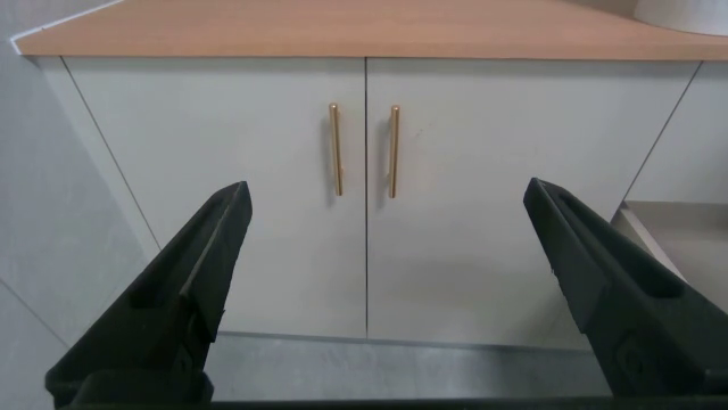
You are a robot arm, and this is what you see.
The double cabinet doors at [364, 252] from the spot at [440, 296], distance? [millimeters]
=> about 207 millimeters
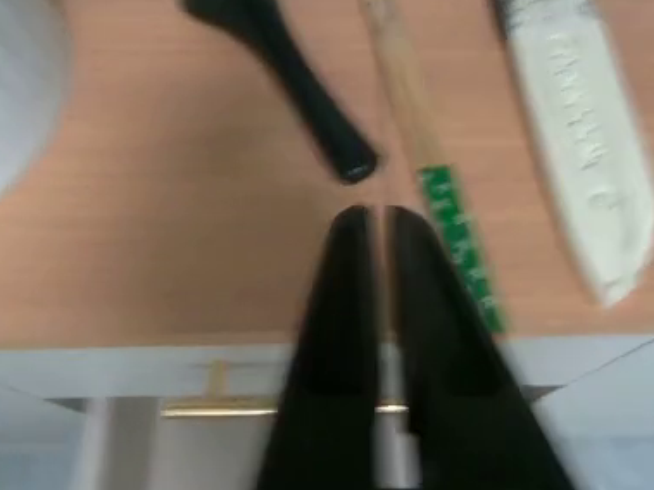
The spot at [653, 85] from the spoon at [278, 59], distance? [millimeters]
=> about 190 millimeters
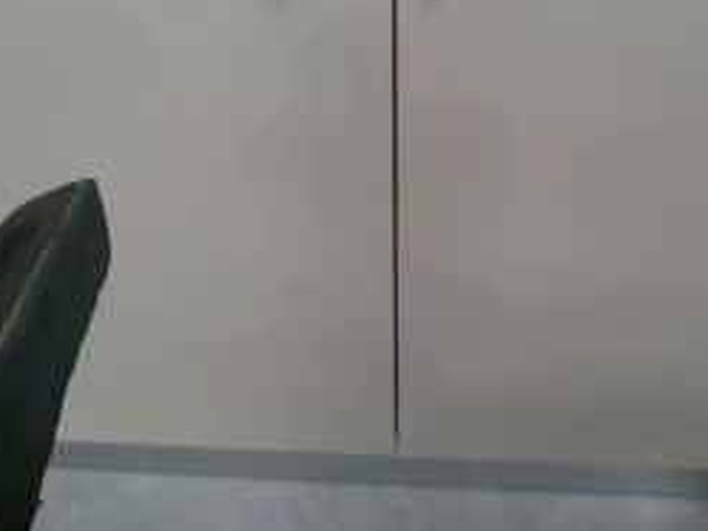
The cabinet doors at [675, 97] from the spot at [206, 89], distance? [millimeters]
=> about 279 millimeters
